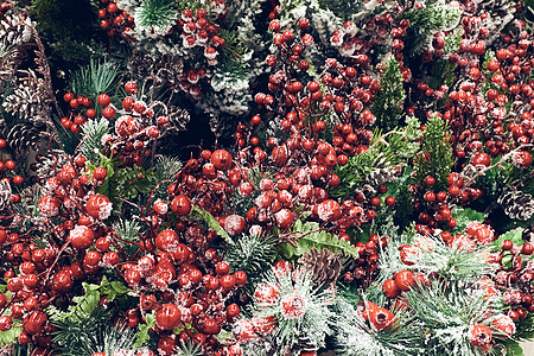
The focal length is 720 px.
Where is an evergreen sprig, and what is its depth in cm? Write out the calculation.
Position in the image: (379, 157)
Edges: (329, 192), (419, 125)
Span in the image = sqrt((419 - 329)**2 + (192 - 125)**2) = 112 px
True span ~ 13.8 cm
Distance = focal length * true span / span in the image = 720 * 13.8 / 112 = 88.7 cm
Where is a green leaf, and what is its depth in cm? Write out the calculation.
Position in the image: (315, 241)
Edges: (281, 243), (353, 246)
Span in the image = sqrt((353 - 281)**2 + (246 - 243)**2) = 72 px
True span ~ 8.0 cm
Distance = focal length * true span / span in the image = 720 * 8.0 / 72 = 80.0 cm
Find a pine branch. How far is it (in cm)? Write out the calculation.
Position in the image: (434, 154)
Edges: (433, 188), (436, 115)
Span in the image = sqrt((436 - 433)**2 + (188 - 115)**2) = 73 px
True span ~ 8.7 cm
Distance = focal length * true span / span in the image = 720 * 8.7 / 73 = 85.8 cm
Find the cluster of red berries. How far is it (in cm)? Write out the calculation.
Position in the image: (201, 39)
Edges: (192, 97), (203, 8)
Span in the image = sqrt((203 - 192)**2 + (97 - 8)**2) = 90 px
True span ~ 11.5 cm
Distance = focal length * true span / span in the image = 720 * 11.5 / 90 = 92.0 cm
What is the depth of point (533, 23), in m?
1.079
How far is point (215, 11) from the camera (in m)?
0.931
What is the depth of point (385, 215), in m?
0.909
